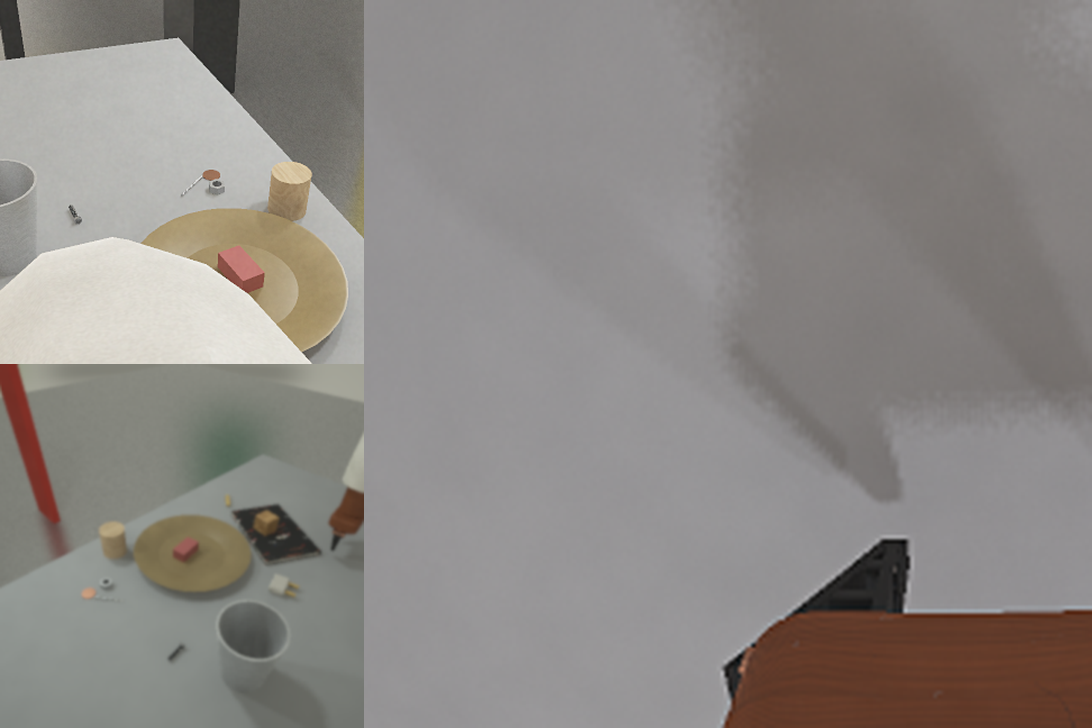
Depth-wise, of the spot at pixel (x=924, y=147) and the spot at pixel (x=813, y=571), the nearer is the spot at pixel (x=924, y=147).
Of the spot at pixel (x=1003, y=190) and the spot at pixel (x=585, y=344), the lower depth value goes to the spot at pixel (x=1003, y=190).
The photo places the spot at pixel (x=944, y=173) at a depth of 14.7cm.
